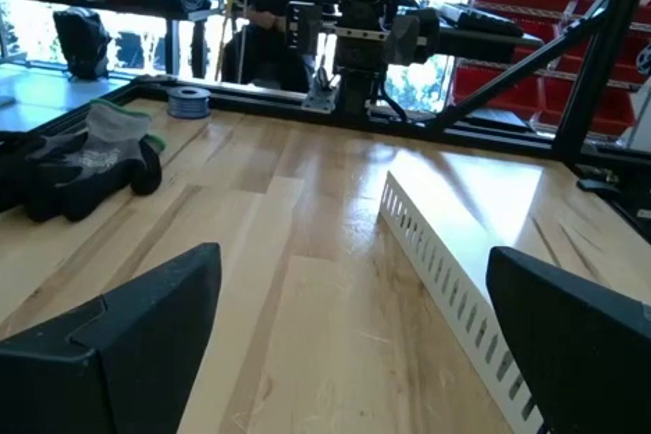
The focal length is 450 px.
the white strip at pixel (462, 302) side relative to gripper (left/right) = right
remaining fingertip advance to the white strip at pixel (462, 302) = 19 centimetres
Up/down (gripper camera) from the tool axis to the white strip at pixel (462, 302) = down
